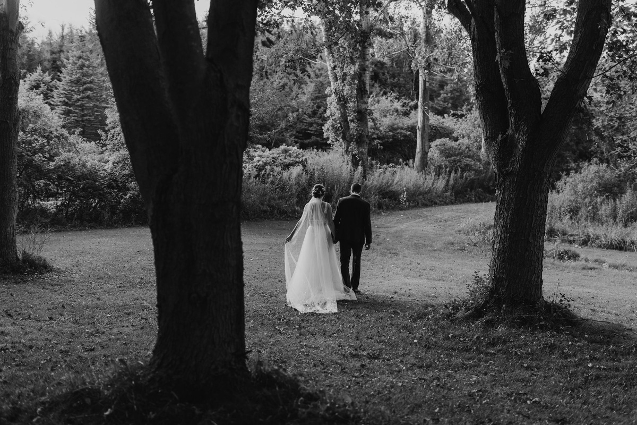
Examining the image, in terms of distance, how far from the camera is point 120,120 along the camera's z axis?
4398 mm

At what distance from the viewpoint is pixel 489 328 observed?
8.04m

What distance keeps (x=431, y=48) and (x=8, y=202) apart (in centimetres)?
2245

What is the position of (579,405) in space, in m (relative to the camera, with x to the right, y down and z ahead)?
(2.81, 2.07, 5.66)

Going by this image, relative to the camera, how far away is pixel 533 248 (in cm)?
822

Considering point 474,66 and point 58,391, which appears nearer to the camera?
point 58,391

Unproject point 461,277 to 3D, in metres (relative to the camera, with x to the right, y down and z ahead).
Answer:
(3.69, 1.68, 13.56)

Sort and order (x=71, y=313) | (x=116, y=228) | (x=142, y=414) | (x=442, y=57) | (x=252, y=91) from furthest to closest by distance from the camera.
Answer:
(x=252, y=91), (x=442, y=57), (x=116, y=228), (x=71, y=313), (x=142, y=414)

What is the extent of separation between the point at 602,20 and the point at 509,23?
1.26m

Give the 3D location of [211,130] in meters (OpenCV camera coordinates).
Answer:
(-0.84, -0.64, 4.11)

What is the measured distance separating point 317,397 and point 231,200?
1.81 meters

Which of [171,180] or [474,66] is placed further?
[474,66]

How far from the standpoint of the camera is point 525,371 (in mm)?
6637

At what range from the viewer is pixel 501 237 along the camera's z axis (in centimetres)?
839

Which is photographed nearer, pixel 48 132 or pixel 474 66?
pixel 474 66

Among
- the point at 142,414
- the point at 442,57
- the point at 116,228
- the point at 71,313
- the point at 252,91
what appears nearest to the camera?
the point at 142,414

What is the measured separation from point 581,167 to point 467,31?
2465cm

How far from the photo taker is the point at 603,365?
271 inches

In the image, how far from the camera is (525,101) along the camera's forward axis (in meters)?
8.04

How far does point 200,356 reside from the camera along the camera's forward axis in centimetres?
427

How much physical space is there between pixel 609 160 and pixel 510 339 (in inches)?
1037

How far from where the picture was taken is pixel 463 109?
4003cm

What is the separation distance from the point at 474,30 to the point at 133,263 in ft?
31.0
